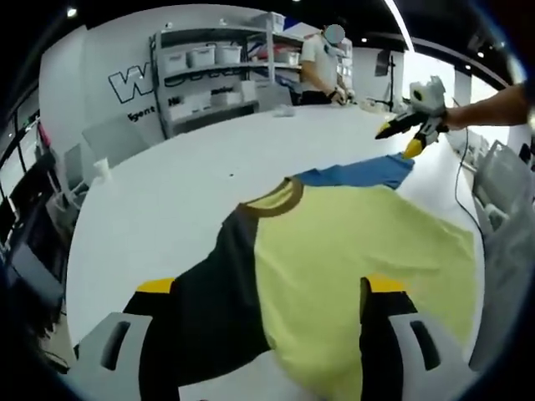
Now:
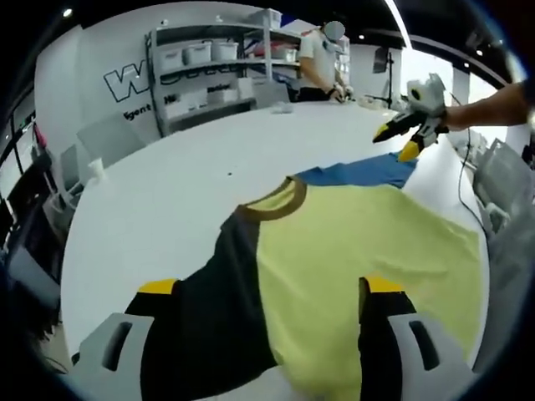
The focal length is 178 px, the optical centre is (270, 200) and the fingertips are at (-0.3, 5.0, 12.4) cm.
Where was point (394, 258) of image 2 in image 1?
[388, 255]
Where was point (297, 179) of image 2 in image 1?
[295, 179]
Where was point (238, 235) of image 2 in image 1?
[238, 232]
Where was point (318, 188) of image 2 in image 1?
[315, 188]
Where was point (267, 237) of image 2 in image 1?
[266, 233]
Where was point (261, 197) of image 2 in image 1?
[260, 196]
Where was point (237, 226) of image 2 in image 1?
[237, 224]
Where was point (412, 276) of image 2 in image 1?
[404, 271]
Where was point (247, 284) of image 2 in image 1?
[245, 276]
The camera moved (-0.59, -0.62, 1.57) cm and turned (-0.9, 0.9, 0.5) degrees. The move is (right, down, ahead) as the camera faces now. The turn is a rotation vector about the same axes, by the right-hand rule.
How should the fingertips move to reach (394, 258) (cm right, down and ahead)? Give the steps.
Match in image 1: (388, 255)
Lens distortion: too large to triangulate
Depth ~ 18.4 cm
Right of the camera ~ 16.5 cm
Down from the camera ~ 7.7 cm
From the fingertips = (right, down, depth) - fingertips = (16.5, 7.7, 18.4) - (-0.3, 5.0, 12.4) = (16.8, 2.7, 6.0) cm
Would closing now pinch that exact spot? no
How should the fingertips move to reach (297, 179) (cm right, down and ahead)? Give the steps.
Match in image 1: (295, 179)
Lens distortion: small
Without the rotation = (295, 179) rotated by (0.9, -0.9, -0.5) degrees = (292, 176)
Shift in x = 292 - 297 = -5 px, too small to triangulate
Depth ~ 33.1 cm
Right of the camera = (x - centre x) * depth / focal length = (297 - 270) * 33.1 / 178 = 5.0 cm
Down from the camera = (y - centre y) * depth / focal length = (179 - 200) * 33.1 / 178 = -3.9 cm
From the fingertips = (right, down, depth) - fingertips = (5.0, -3.9, 33.1) - (-0.3, 5.0, 12.4) = (5.3, -8.9, 20.7) cm
Would closing now pinch that exact spot? no
